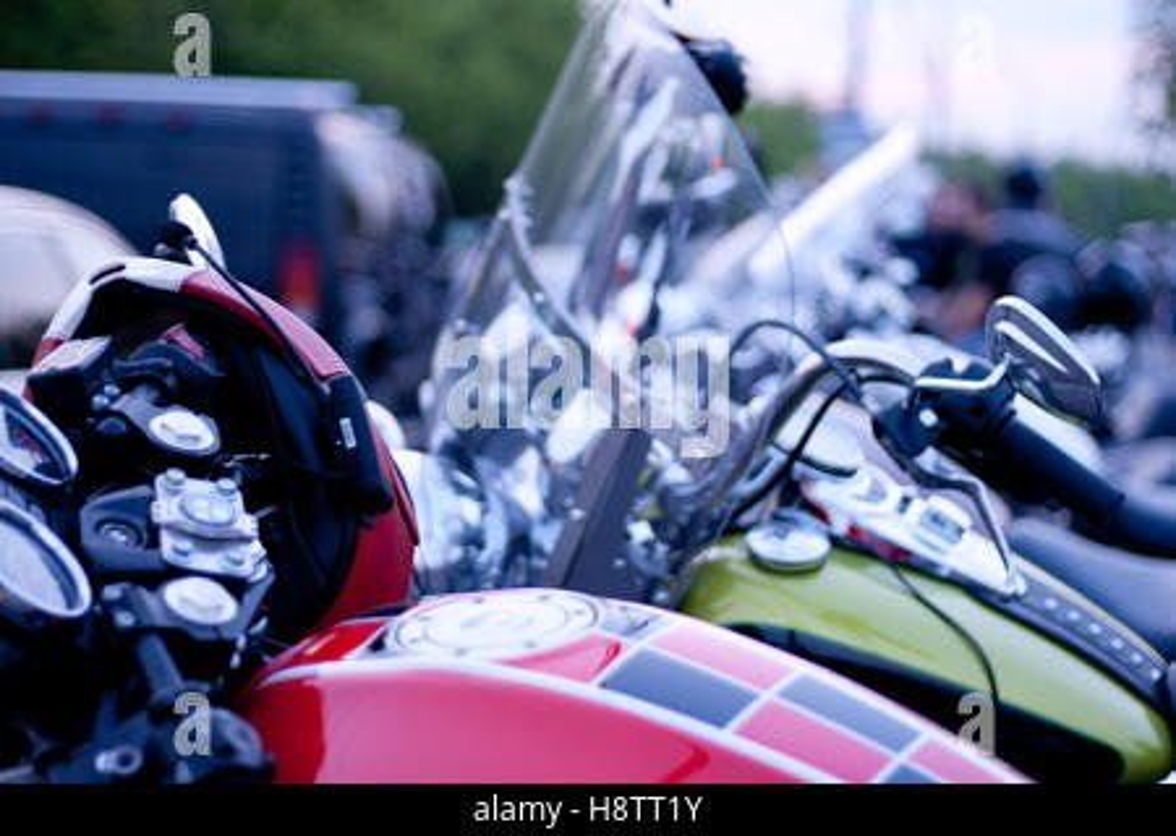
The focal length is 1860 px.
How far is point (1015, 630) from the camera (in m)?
1.51
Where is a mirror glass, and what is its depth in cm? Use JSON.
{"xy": [1044, 361], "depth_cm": 137.0}
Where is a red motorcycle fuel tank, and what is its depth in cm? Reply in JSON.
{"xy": [578, 704], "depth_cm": 113.2}
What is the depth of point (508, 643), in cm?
118.5
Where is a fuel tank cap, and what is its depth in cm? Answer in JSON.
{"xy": [790, 542], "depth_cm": 154.5}
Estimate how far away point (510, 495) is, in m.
1.58
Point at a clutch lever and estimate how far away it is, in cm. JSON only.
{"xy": [970, 489], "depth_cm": 149.4}
